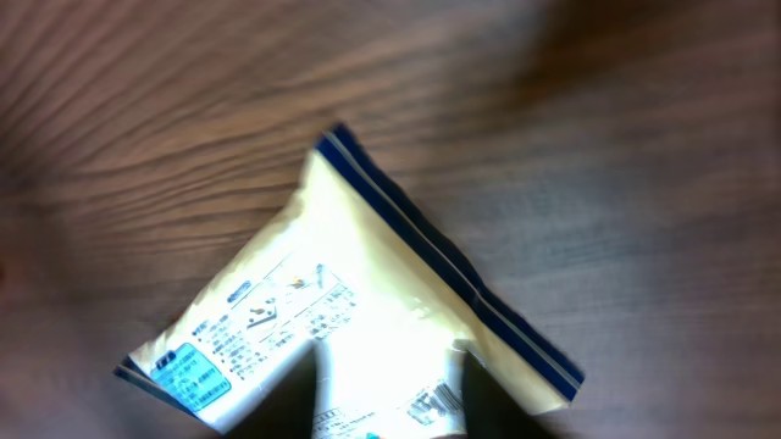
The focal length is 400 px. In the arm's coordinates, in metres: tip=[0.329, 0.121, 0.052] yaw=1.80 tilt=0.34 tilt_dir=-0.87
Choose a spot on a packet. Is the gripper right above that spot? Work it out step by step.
Packet: at (348, 279)
Spot straight below the gripper: (437, 227)
Gap right in the image ≈ -0.030 m
Gap up in the image ≈ -0.023 m
Image right, in the arm's axes = (cos(yaw), sin(yaw)) = (cos(1.80), sin(1.80)) = (-0.227, 0.974)
Image up, in the arm's axes = (-sin(yaw), cos(yaw)) = (-0.974, -0.227)
Move = gap right * image right + gap up * image up = -0.030 * (-0.227, 0.974) + (-0.023) * (-0.974, -0.227) = (0.029, -0.024) m
New position = tip + move = (0.329, 0.121) + (0.029, -0.024) = (0.358, 0.097) m
Distance to move = sqrt(0.029^2 + (-0.024)^2) = 0.038 m
Lined up (within 0.02 m)? 0.038 >= 0.02, so no
